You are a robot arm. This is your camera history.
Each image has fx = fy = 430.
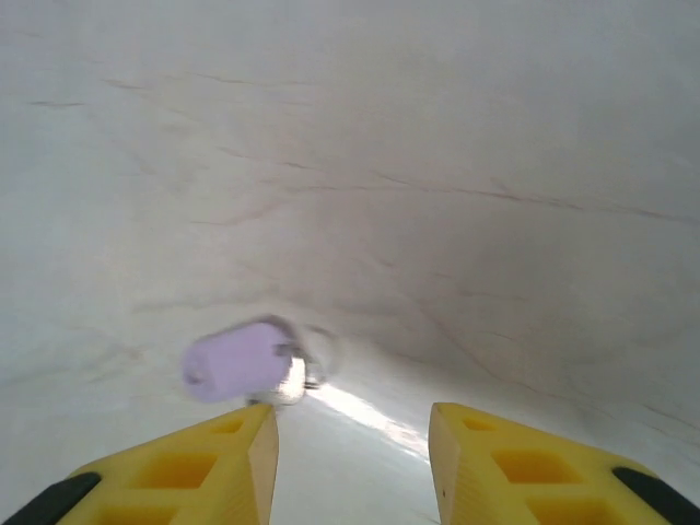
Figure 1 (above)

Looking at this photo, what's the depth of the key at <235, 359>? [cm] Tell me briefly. Depth: 15.2 cm.
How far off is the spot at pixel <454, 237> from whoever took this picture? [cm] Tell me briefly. Approximately 12.3 cm.
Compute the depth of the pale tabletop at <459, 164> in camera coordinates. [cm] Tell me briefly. That's 12.2 cm.
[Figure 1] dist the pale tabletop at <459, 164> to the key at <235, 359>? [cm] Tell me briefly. I get 9.9 cm.
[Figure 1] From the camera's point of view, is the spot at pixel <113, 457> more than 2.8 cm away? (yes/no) yes
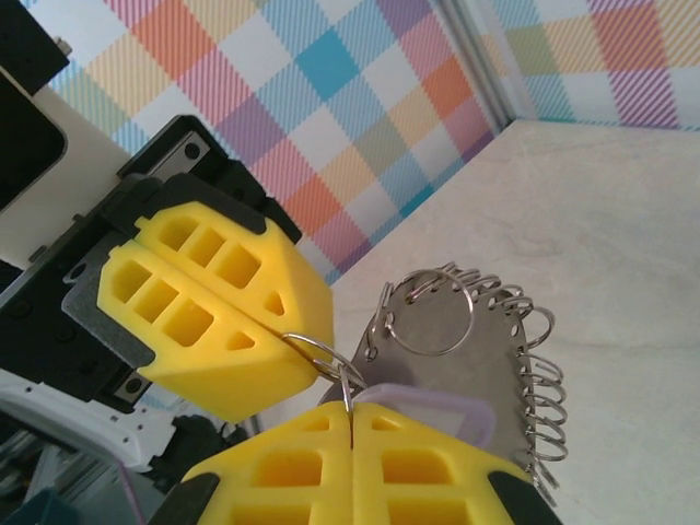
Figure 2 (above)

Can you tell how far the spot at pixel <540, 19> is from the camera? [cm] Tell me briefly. The spot at pixel <540, 19> sits about 64.9 cm away.
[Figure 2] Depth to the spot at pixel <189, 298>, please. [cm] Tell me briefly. Somewhere near 10.8 cm.
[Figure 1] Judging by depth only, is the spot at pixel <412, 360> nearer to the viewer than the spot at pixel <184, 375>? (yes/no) yes
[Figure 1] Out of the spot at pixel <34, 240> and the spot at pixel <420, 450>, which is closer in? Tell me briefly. The spot at pixel <420, 450>.
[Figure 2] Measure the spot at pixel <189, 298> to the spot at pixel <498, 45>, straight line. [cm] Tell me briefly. Approximately 83.0 cm.
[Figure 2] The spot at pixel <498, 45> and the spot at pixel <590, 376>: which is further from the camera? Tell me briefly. The farther one is the spot at pixel <498, 45>.
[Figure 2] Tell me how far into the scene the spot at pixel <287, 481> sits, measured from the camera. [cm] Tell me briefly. Its depth is about 7.3 cm.
